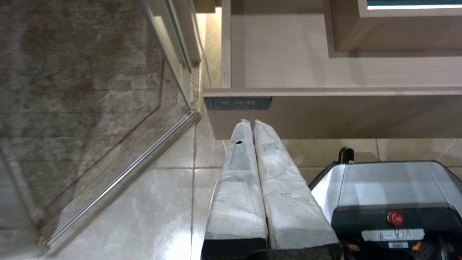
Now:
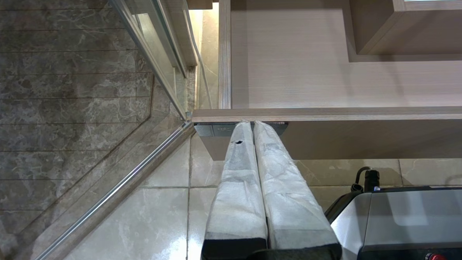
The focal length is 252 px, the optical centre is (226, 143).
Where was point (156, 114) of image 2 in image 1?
[165, 105]
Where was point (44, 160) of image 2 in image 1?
[66, 144]
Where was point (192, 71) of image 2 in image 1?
[196, 67]
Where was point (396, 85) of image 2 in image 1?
[367, 77]
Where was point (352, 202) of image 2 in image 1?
[330, 172]
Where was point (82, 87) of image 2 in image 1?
[99, 81]
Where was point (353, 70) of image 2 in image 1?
[332, 65]
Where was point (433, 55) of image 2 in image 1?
[398, 53]
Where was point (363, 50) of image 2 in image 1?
[339, 48]
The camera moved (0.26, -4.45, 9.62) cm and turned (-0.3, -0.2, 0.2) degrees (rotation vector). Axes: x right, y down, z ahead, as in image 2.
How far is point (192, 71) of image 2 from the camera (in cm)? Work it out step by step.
In image 1: (196, 67)
Lens distortion: small
Without the rotation = (196, 67) rotated by (0.3, 0.2, -0.2) degrees = (197, 66)
Disparity in x = 197 - 192 = 5 px, too small to triangulate
Estimated depth ≈ 72.5 cm
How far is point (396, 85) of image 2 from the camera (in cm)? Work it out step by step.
In image 1: (367, 77)
Lens distortion: small
Without the rotation = (367, 77) rotated by (0.3, 0.2, -0.2) degrees = (368, 75)
Disparity in x = 368 - 396 = -28 px
Pixels from centre = 368 - 226 = 142 px
Depth = (focal length · move right - pixels from centre · move ahead) / disparity = (252 · 0.26 - 142 · 9.62) / (-28) = (65.52 - 1366.04) / (-28) = -1300.52 / (-28) = 46.4 cm
